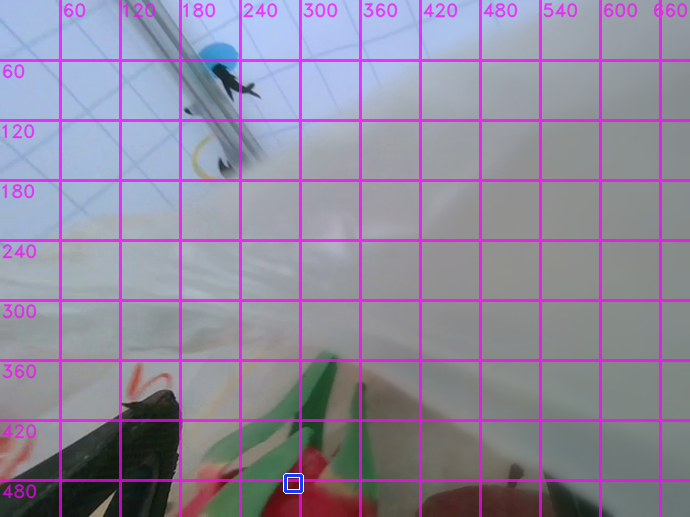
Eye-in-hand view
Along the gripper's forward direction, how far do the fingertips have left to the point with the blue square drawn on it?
Around 33 millimetres.
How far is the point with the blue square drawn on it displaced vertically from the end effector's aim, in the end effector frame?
Down by 71 millimetres.
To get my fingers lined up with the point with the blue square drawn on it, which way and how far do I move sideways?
Left by 23 millimetres.
